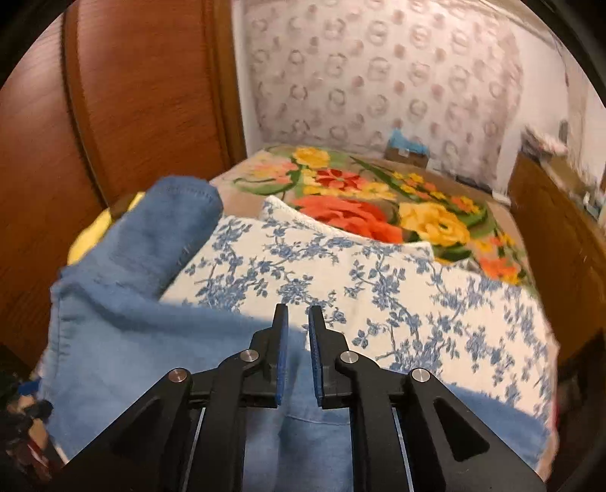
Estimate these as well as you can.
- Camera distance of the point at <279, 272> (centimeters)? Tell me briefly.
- The point at <279, 272> lies at roughly 27.9 centimeters from the camera.
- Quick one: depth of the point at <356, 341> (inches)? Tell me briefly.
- Along the camera's viewing axis, the point at <356, 341> is 8.3 inches out.
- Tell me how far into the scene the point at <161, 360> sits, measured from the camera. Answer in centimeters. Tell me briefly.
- The camera sees the point at <161, 360> at a depth of 16.0 centimeters.
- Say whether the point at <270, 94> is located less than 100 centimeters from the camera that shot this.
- nope
